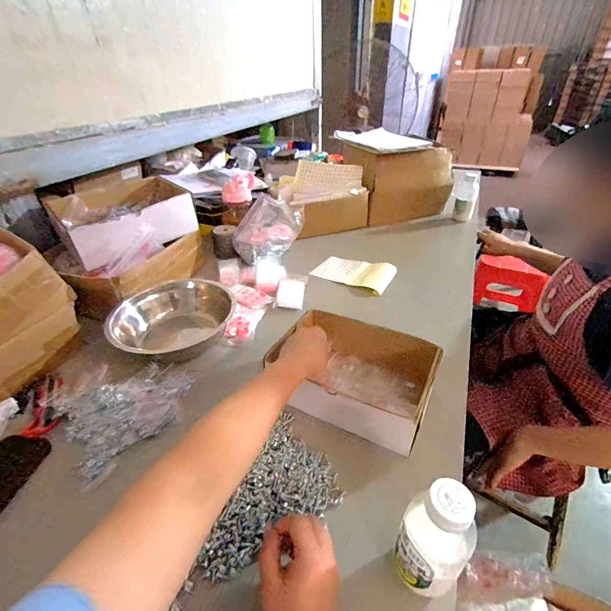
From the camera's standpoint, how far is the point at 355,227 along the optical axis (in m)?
1.261

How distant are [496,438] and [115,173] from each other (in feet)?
4.135

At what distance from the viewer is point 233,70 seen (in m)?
1.587

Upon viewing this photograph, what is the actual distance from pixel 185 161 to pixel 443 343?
48.96 inches

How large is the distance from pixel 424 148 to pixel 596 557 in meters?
1.649

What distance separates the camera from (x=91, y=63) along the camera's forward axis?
3.138 feet

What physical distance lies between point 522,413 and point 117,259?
989 mm

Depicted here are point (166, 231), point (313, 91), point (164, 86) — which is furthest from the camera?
point (313, 91)

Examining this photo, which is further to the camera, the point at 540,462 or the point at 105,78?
the point at 105,78

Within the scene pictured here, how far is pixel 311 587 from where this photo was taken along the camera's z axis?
33.1 cm

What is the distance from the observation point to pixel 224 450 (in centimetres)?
33.2

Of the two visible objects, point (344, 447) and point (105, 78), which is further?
point (105, 78)

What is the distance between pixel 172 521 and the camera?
0.931ft

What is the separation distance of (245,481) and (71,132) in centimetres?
100.1

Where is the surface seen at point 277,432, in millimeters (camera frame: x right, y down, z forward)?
(-42, 195, 533)

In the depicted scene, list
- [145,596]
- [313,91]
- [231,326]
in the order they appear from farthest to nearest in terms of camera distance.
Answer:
[313,91] > [231,326] > [145,596]

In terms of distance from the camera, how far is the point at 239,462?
348mm

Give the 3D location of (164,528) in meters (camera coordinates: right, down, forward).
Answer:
(-0.114, 0.180, 0.279)

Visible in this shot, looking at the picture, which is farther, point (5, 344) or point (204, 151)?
point (204, 151)

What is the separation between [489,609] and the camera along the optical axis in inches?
26.35

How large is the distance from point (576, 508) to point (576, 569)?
0.724ft

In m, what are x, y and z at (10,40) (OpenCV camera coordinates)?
(-0.665, -0.596, 0.780)

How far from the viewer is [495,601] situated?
0.687m
